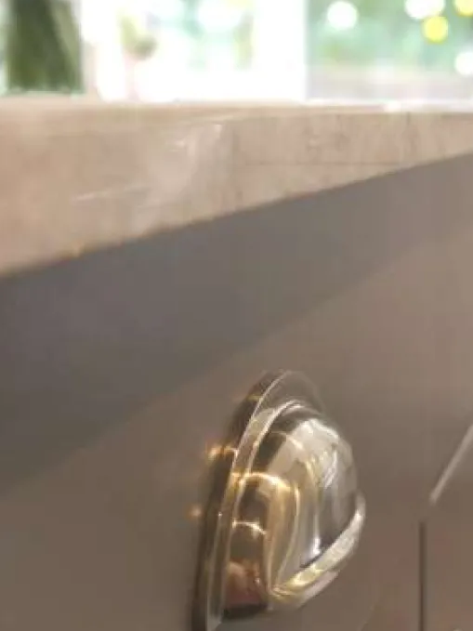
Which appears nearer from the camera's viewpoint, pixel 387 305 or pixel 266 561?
pixel 266 561

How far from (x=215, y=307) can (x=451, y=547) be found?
355 millimetres

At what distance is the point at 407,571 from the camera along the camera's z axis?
524mm

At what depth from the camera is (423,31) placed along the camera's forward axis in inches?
138

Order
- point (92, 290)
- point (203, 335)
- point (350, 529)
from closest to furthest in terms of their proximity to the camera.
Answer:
point (92, 290) → point (203, 335) → point (350, 529)

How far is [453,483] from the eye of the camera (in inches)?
24.8

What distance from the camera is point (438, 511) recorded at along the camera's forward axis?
59cm

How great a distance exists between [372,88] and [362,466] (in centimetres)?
319

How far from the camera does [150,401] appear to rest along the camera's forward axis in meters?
0.27

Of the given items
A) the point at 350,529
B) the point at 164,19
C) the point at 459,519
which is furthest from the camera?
the point at 164,19

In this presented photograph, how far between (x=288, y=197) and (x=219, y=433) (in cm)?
6

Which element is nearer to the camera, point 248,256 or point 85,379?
point 85,379

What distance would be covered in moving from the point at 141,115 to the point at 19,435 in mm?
77

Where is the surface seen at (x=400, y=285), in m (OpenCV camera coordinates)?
(0.06, -0.01, 0.50)

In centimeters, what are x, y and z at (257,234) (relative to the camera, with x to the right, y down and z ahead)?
(1, -2, 33)

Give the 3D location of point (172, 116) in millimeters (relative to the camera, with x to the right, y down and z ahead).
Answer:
(-13, -40, 266)

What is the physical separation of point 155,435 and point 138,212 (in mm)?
71

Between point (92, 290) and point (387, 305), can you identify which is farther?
point (387, 305)

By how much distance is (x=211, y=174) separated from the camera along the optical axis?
0.24 m

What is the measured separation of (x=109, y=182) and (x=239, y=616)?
0.44ft

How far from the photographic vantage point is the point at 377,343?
463 mm

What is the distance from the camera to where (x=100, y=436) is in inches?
9.8

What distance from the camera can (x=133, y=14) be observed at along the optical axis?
358cm
